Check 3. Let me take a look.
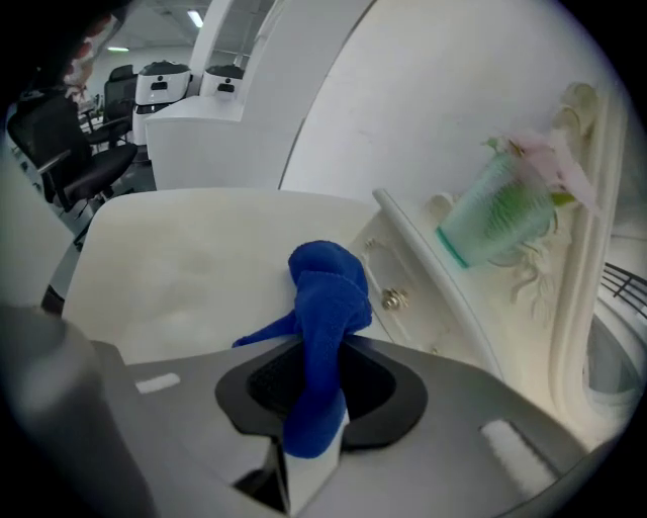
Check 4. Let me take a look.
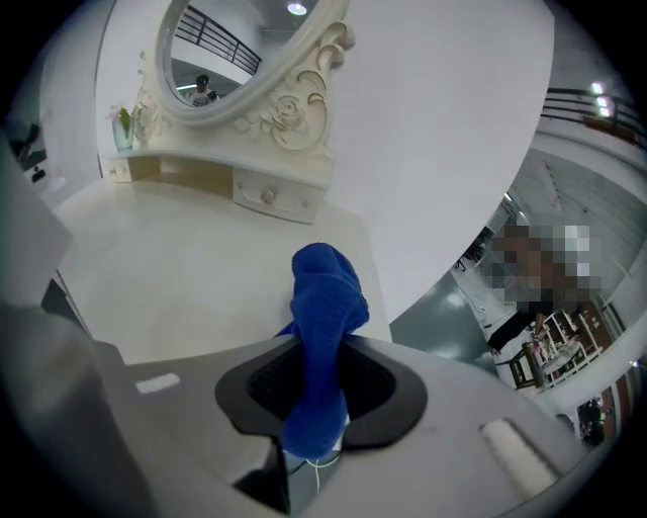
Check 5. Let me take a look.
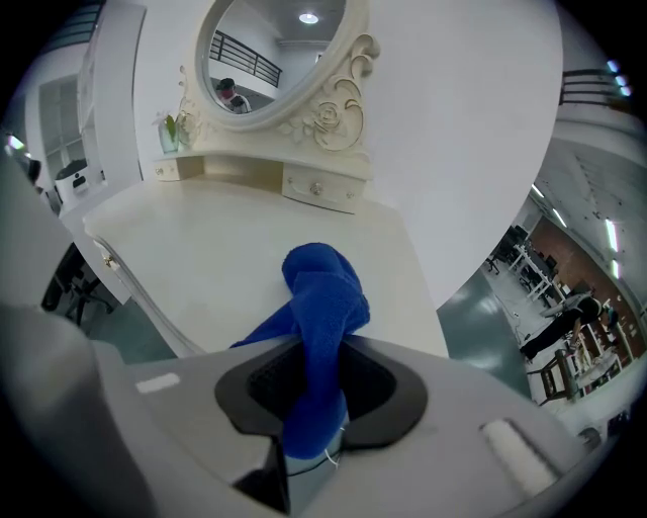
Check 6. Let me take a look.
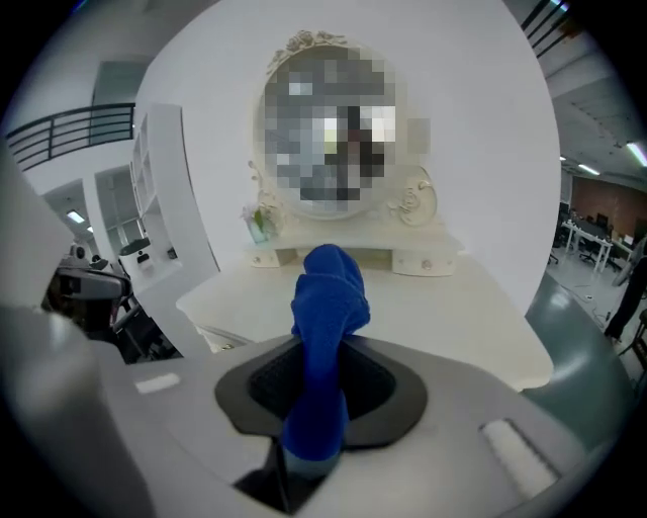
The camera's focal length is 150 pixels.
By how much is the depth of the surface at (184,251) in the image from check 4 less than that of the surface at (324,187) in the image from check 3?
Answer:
11.5 inches
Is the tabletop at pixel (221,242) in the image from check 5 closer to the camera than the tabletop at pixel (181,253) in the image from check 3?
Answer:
No
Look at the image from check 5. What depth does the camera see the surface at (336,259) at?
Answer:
5.1 inches
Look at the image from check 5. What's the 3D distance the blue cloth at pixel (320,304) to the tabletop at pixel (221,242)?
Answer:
7.4 inches
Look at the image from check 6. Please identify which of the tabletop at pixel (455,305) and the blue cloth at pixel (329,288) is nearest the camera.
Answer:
The blue cloth
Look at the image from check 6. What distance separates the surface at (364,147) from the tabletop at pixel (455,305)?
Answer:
19.3 inches
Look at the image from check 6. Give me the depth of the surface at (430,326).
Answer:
9.4 inches
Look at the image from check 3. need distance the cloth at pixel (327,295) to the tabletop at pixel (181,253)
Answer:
5.2 inches
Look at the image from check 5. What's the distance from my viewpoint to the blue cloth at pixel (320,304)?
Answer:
3.7 inches
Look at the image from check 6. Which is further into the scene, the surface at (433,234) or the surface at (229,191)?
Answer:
The surface at (229,191)
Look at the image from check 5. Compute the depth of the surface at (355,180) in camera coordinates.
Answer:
10.4 inches
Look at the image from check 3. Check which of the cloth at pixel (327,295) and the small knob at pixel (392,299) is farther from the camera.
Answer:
The small knob
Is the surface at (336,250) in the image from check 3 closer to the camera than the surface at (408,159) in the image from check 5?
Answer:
Yes
